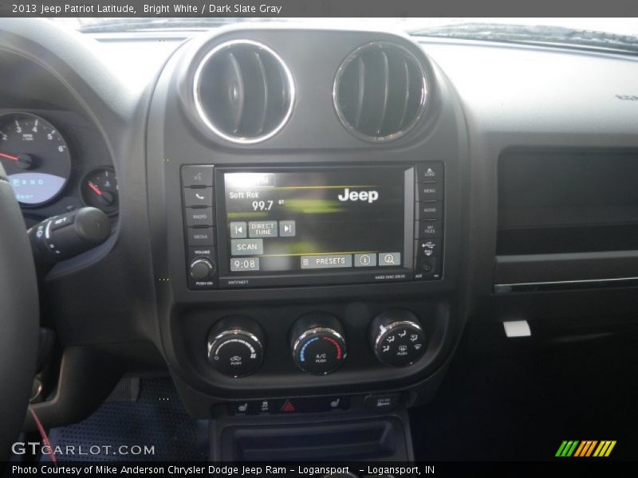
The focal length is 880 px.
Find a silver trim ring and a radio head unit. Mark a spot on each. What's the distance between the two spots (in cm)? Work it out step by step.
Silver trim ring: at (199, 99), depth ≈ 70.7 cm
Radio head unit: at (321, 225), depth ≈ 73.1 cm
Difference across the image ≈ 14.0 cm
Depth difference = 73.1 - 70.7 = 2.4 cm
Total distance = sqrt(difference across the image^2 + depth difference^2) = sqrt(14.0^2 + 2.4^2) = 14.2 cm
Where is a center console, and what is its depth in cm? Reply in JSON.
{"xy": [307, 225], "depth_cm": 72.9}
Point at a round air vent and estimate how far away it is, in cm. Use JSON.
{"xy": [243, 92], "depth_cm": 70.1}
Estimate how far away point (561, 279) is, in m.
0.807
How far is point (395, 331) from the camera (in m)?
0.760
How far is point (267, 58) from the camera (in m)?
0.713
